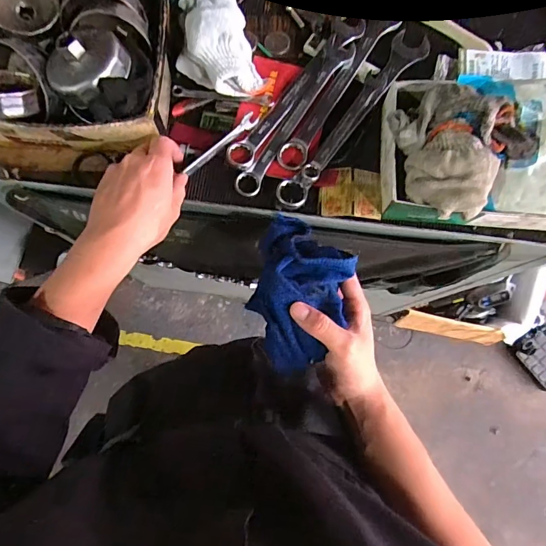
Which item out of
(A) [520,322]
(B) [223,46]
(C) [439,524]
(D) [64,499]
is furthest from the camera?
(A) [520,322]

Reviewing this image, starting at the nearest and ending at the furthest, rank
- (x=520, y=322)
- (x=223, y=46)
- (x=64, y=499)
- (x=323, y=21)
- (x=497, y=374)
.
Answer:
(x=64, y=499) → (x=223, y=46) → (x=323, y=21) → (x=520, y=322) → (x=497, y=374)

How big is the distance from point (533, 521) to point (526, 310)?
2.290ft

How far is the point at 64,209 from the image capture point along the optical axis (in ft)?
1.643

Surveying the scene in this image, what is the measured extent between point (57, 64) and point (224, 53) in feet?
0.539

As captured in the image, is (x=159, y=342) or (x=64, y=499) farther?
(x=159, y=342)

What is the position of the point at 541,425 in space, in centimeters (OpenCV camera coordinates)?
(89.3, 50.6, 139.5)

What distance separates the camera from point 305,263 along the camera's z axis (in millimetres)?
378

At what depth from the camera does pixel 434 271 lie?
54.4 cm

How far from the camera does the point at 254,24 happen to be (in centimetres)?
52.5

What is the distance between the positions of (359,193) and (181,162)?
200mm

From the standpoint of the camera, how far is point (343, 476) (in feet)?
1.245

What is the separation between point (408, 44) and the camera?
1.680ft

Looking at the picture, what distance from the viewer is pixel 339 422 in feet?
1.400

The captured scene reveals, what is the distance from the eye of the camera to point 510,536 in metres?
1.333

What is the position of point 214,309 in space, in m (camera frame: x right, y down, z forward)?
(-0.196, 0.122, 1.417)

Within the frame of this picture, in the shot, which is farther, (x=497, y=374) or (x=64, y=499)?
(x=497, y=374)

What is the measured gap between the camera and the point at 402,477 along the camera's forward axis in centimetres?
37.7

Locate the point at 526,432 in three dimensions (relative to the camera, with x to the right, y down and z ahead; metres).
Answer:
(0.840, 0.528, 1.393)

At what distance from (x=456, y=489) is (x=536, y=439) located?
31.3cm

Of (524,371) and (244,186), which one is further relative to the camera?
(524,371)

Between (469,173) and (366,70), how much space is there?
0.194 m

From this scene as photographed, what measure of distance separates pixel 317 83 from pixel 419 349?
3.680ft
